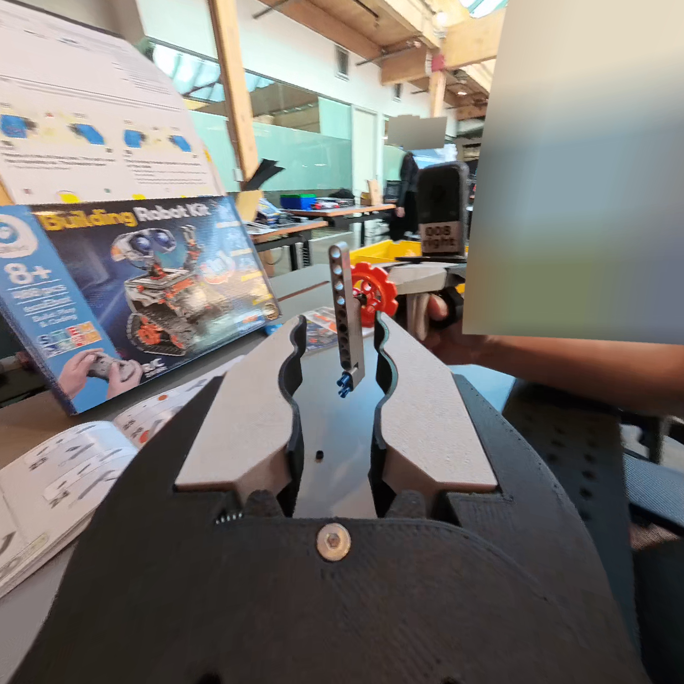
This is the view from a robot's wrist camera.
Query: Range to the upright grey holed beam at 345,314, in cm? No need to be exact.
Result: 15 centimetres
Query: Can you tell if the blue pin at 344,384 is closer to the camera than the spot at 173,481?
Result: no
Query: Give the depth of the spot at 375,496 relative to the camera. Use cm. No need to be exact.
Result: 24 centimetres
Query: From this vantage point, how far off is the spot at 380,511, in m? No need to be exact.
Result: 0.23 metres
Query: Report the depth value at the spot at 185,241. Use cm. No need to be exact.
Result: 42 centimetres
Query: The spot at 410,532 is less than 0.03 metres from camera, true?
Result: no
